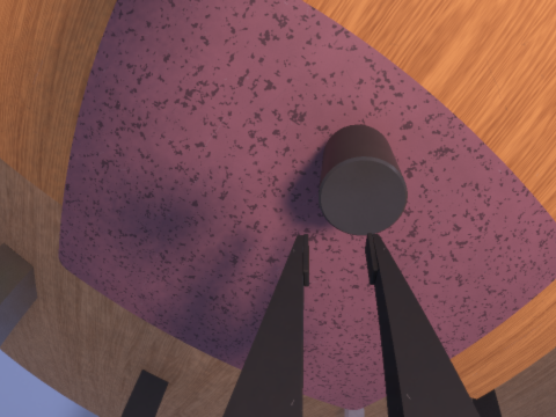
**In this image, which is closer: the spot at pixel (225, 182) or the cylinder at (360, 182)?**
cylinder at (360, 182)

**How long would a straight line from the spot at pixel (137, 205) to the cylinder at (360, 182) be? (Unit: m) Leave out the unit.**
0.191

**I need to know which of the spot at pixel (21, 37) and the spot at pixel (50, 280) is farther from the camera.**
spot at pixel (50, 280)

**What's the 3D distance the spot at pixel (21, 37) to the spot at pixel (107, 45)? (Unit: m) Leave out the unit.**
0.108

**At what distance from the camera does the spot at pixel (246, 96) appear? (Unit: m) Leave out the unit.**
0.197

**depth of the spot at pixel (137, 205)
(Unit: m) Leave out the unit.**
0.257

